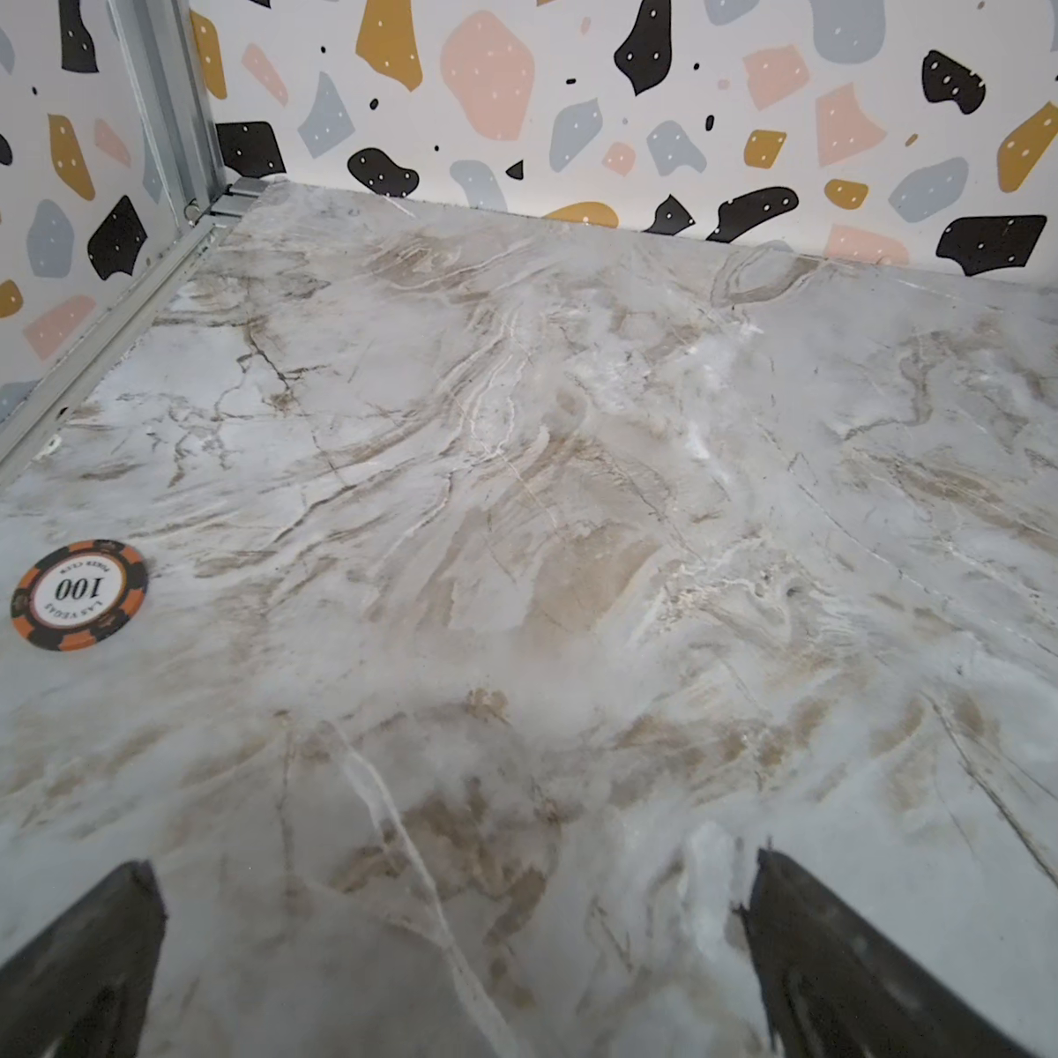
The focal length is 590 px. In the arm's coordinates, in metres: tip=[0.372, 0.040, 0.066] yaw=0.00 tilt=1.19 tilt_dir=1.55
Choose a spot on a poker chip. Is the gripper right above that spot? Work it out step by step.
Poker chip: pixel (82, 592)
Where the gripper would land: (444, 953)
Error right in the image ≈ -0.119 m
Error up in the image ≈ 0.093 m
Image right, in the arm's axes = (cos(yaw), sin(yaw)) = (cos(0.00), sin(0.00)) = (1.000, 0.000)
Image up, in the arm's axes = (-sin(yaw), cos(yaw)) = (0.000, 1.000)
Move = error right × image right + error up × image up = -0.119 × (1.000, 0.000) + 0.093 × (0.000, 1.000) = (-0.119, 0.093) m
Target = tip + move = (0.372, 0.040) + (-0.119, 0.093) = (0.253, 0.133) m
Length of the move = √((-0.119)² + 0.093²) = 0.151 m
Lined up (within 0.02 m)? 0.151 ≥ 0.02, so no
